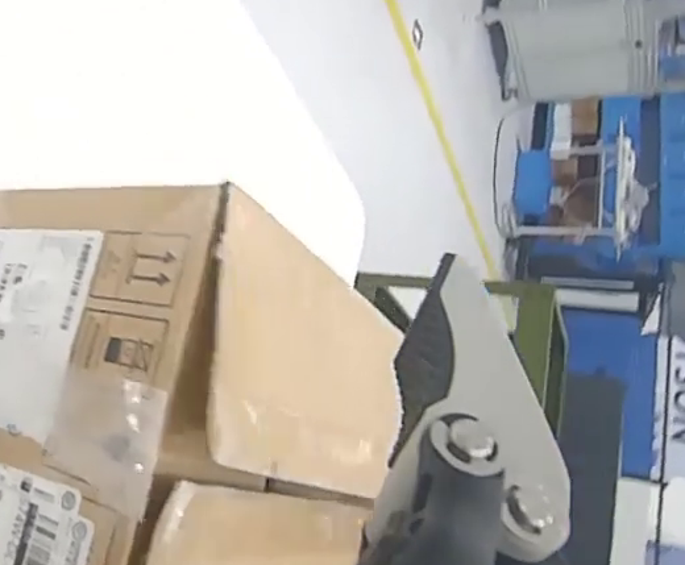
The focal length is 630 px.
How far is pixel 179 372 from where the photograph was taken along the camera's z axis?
0.811 feet

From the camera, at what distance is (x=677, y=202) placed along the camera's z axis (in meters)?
5.028

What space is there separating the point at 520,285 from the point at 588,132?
13.929 ft

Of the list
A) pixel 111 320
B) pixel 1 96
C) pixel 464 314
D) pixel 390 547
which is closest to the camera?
pixel 390 547

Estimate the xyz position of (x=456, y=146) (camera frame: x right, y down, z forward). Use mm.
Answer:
(631, -781, 3959)

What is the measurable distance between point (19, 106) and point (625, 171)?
16.966ft

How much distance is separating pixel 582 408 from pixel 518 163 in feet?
13.082

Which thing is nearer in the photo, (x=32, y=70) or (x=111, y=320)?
(x=111, y=320)

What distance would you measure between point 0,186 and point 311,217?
0.444 meters

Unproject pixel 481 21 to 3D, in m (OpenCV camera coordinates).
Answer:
(0.860, -1.639, 4.304)

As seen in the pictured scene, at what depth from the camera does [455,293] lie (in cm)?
12.1

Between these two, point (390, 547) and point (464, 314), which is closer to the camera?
point (390, 547)

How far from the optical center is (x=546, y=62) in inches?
180.89

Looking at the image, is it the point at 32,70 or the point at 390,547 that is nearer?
the point at 390,547

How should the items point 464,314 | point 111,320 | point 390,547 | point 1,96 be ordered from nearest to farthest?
point 390,547, point 464,314, point 111,320, point 1,96

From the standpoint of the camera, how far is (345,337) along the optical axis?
39.0 cm

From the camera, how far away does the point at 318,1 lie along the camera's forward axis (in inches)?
86.66

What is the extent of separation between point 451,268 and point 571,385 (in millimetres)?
1668

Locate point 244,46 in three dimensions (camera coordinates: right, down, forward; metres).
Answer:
(-0.084, -0.219, 0.580)

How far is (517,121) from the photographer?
17.622ft

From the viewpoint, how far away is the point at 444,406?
0.103 meters

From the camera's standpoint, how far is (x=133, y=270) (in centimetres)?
26.8
